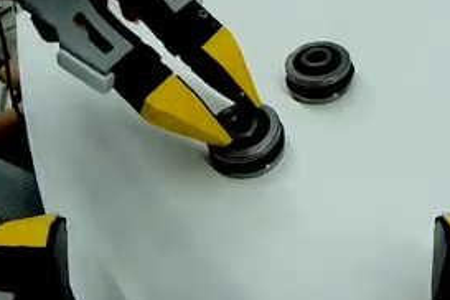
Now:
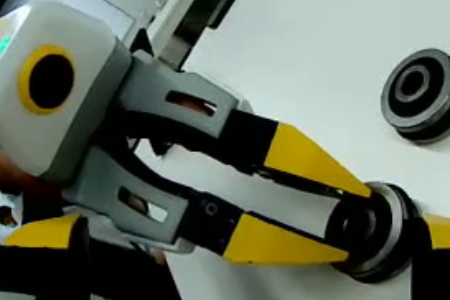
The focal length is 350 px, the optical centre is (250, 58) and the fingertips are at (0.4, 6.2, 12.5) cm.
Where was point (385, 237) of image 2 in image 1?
[257, 141]
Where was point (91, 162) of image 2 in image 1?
out of view
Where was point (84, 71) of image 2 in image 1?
out of view
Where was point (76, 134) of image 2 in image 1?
out of view
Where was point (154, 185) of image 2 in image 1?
[108, 22]
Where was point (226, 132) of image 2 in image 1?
[182, 13]
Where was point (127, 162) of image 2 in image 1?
out of view
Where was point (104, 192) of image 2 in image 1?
[64, 9]
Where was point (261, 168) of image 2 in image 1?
[190, 52]
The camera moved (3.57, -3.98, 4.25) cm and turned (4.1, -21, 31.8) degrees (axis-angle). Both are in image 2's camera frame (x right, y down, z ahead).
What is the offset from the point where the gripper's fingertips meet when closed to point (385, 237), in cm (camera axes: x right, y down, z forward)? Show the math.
Same point in image 1: (257, 141)
Lens distortion: too large to triangulate
Depth ~ 11.2 cm
Right of the camera ~ 5.1 cm
Down from the camera ~ 6.8 cm
From the fingertips = (right, down, depth) - fingertips = (5.1, 6.8, 11.2) - (0.4, 6.2, 12.5) = (4.7, 0.6, -1.3) cm
Between the fingers? maybe
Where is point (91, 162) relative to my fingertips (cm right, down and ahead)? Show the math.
Same point in image 1: out of view, so can't triangulate
Depth ~ 15.0 cm
Right of the camera ~ -7.6 cm
Down from the camera ~ 5.0 cm
From the fingertips = (right, down, depth) - fingertips = (-7.6, 5.0, 15.0) - (0.4, 6.2, 12.5) = (-8.0, -1.2, 2.5) cm
Between the fingers? no
